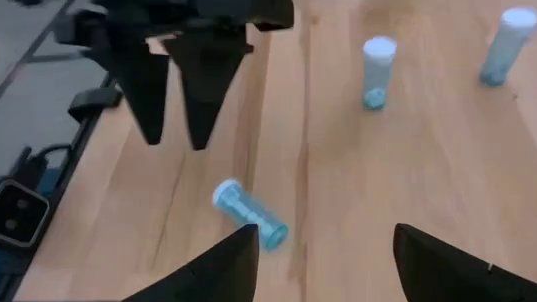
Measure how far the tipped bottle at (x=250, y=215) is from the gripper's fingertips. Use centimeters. 14.0 cm
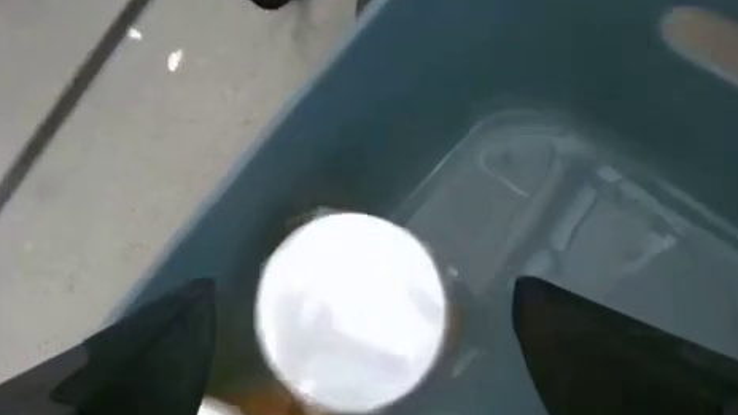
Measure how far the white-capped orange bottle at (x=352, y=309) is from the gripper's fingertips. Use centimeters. 0.5 cm
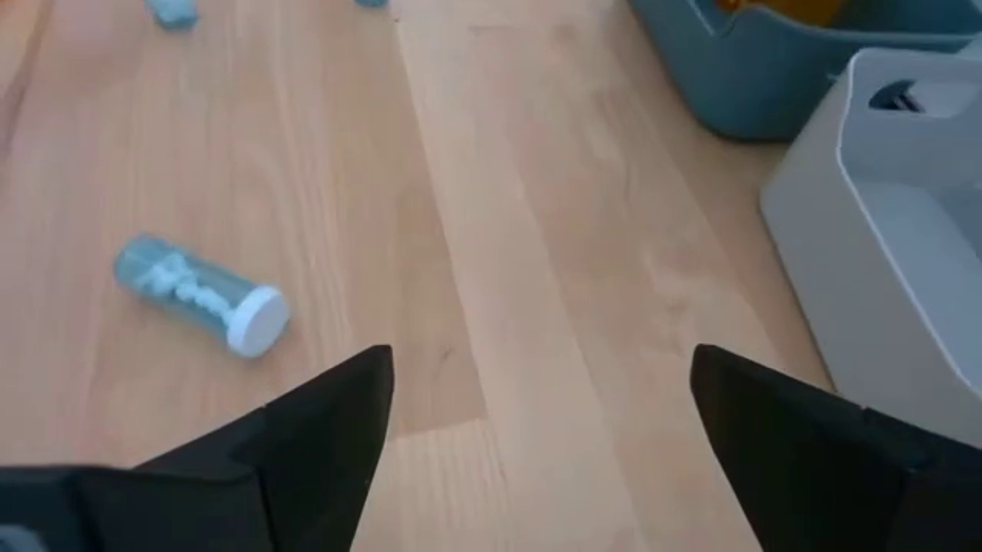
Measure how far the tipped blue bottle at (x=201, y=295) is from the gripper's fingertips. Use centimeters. 14.0 cm
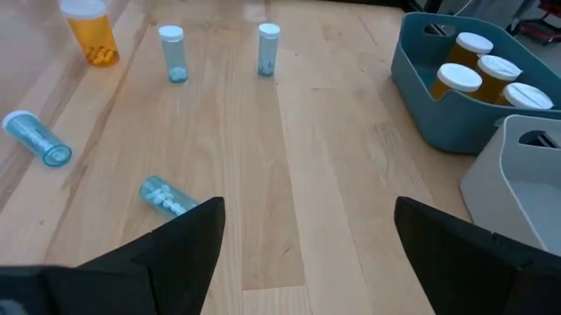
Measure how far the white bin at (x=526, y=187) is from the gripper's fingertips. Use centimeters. 31.4 cm
